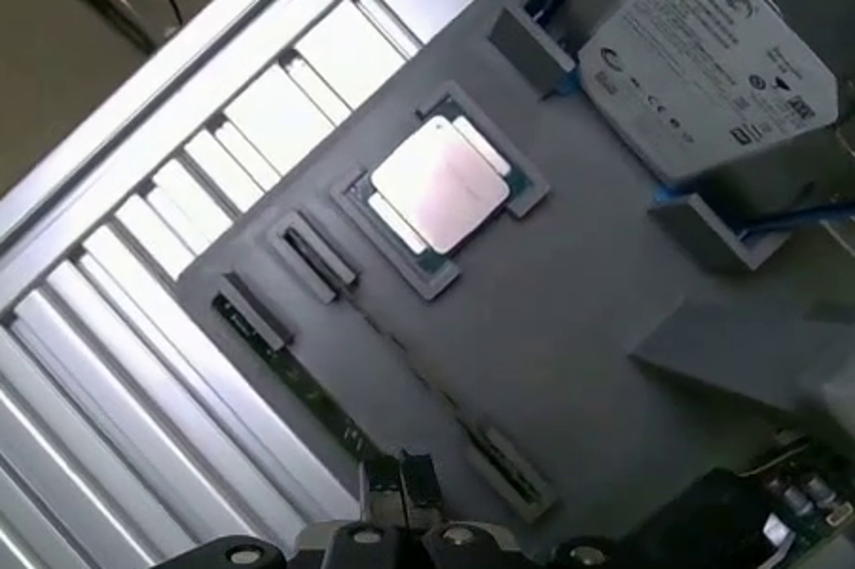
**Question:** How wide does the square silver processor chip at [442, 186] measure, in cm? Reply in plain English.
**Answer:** The square silver processor chip at [442, 186] has a width of 4.2 cm.

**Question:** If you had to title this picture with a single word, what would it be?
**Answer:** Hardware

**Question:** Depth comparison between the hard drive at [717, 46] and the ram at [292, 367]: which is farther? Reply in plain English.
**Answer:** Checking the hard drive at [717, 46] against the ram at [292, 367], the farther from the camera turns out to be the ram.

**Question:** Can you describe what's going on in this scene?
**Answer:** A grey board with raised holders carries computer parts, including a square silver processor, thin green circuit sticks and a hard drive with a white label. Shiny ribbed metal framing runs along the left side. Dark gripper jaws reach in from the bottom edge, with a green circuit board and black component at the lower right.

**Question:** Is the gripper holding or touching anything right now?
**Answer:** Nothing clearly held; its tips overlap a green stick's end

